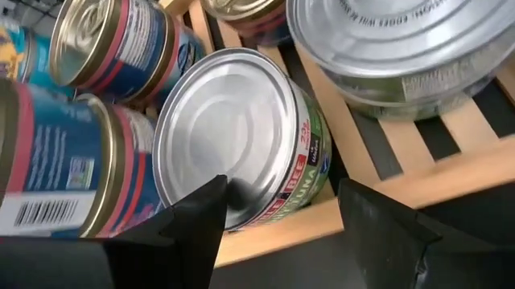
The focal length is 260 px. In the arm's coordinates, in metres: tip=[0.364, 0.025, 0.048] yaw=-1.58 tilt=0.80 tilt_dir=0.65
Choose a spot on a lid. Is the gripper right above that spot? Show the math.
Lid: at (226, 129)
Where the gripper would land: (284, 192)
Offset right in the image: about -0.021 m
Offset up in the image: about 0.028 m
Image right, in the arm's axes = (cos(yaw), sin(yaw)) = (cos(-1.58), sin(-1.58)) = (-0.009, -1.000)
Image up, in the arm's axes = (-sin(yaw), cos(yaw)) = (1.000, -0.009)
Move = offset right * image right + offset up * image up = -0.021 * (-0.009, -1.000) + 0.028 * (1.000, -0.009) = (0.028, 0.021) m
Goal = tip + move = (0.364, 0.025) + (0.028, 0.021) = (0.392, 0.046) m
Length of the move = sqrt(0.028^2 + 0.021^2) = 0.035 m
Lined up (within 0.02 m)? 0.035 >= 0.02, so no
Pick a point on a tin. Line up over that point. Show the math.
Tin: at (254, 16)
Where the gripper would land: (284, 192)
Offset right in the image: about -0.021 m
Offset up in the image: about 0.105 m
Image right, in the arm's axes = (cos(yaw), sin(yaw)) = (cos(-1.58), sin(-1.58)) = (-0.009, -1.000)
Image up, in the arm's axes = (-sin(yaw), cos(yaw)) = (1.000, -0.009)
Move = offset right * image right + offset up * image up = -0.021 * (-0.009, -1.000) + 0.105 * (1.000, -0.009) = (0.105, 0.020) m
Goal = tip + move = (0.364, 0.025) + (0.105, 0.020) = (0.469, 0.045) m
Length of the move = sqrt(0.105^2 + 0.020^2) = 0.107 m
Lined up before moving (within 0.02 m)? 0.107 >= 0.02, so no
